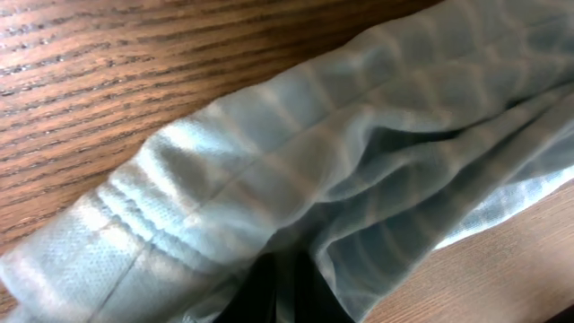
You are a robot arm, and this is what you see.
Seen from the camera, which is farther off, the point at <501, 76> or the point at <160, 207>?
The point at <501, 76>
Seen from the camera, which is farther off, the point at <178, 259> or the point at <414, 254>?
The point at <414, 254>
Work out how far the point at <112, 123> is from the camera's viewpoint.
2.4 inches
